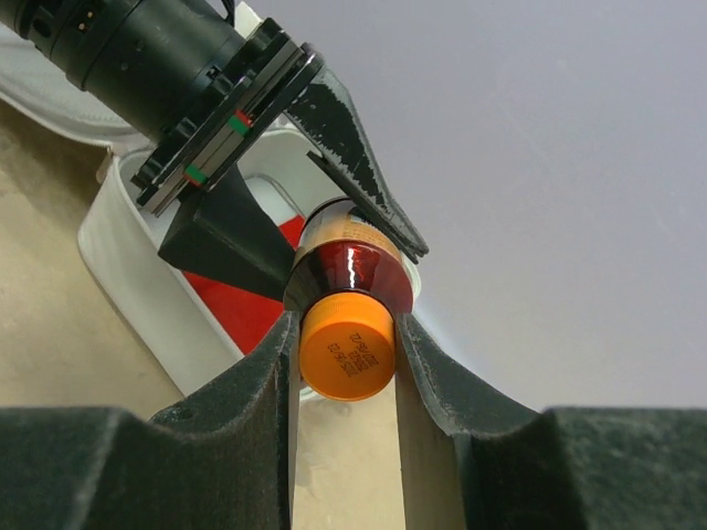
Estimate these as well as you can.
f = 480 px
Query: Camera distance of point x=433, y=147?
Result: 56.1 centimeters
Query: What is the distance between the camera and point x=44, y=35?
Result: 16.5 centimeters
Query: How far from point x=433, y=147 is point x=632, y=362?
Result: 32.2 centimeters
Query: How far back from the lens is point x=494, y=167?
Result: 53.0 centimeters
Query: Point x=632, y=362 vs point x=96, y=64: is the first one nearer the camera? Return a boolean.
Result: False
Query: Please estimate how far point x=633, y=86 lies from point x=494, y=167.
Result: 14.8 centimeters
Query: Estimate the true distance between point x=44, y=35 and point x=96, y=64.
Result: 1.8 centimeters
